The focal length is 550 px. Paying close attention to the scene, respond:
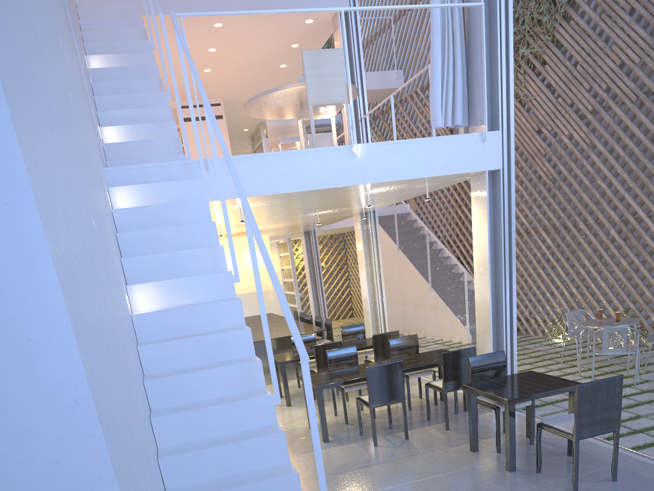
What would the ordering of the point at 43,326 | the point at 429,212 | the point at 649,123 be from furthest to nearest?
the point at 429,212, the point at 649,123, the point at 43,326

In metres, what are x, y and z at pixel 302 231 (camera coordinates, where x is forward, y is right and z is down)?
(6.54, -0.27, -0.12)

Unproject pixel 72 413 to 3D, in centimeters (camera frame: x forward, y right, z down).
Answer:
(68, -33, 20)

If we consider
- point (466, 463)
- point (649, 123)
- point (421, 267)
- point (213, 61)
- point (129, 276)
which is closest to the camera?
point (129, 276)

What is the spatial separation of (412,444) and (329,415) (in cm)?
85

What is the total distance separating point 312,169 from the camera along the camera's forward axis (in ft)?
9.02

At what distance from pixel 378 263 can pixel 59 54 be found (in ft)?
11.1

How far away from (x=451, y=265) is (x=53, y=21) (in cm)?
494

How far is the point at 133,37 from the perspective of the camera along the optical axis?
392cm

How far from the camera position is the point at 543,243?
513 centimetres

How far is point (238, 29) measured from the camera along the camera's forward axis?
487 cm

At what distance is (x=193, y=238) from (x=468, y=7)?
1749 millimetres

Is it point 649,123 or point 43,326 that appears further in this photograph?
point 649,123

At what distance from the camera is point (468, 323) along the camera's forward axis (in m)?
5.19

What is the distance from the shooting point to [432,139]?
115 inches

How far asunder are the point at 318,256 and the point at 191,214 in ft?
13.9

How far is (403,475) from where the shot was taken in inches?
87.5

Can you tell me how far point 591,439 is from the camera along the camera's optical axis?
7.79 ft

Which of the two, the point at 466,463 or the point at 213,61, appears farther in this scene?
the point at 213,61

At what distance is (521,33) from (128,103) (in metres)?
3.47

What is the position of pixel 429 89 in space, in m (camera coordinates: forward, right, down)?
(6.73, 1.06, -1.50)

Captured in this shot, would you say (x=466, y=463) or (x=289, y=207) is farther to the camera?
(x=289, y=207)

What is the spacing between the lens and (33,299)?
677 mm
